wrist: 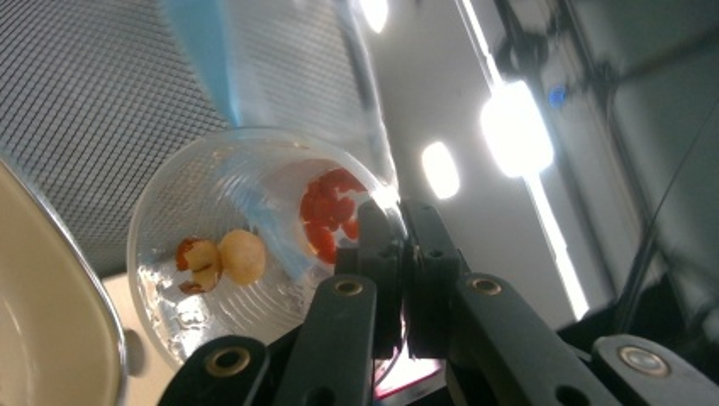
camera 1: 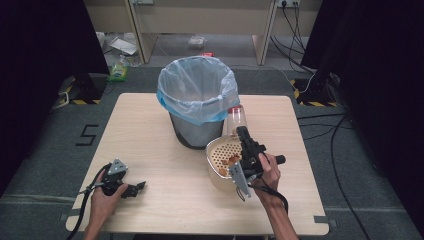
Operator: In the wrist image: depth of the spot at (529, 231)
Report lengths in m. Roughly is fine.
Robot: Relative to the camera, the spot at (529, 231) sits at a depth of 2.8 m.
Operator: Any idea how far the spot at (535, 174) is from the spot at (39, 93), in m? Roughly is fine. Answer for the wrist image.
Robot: The direct distance between the spot at (535, 174) and the spot at (39, 93) works out to 2.8 m.
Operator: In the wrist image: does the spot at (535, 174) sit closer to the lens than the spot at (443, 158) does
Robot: yes
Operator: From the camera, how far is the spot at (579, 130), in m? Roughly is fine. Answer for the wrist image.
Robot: The camera sees the spot at (579, 130) at a depth of 2.4 m.
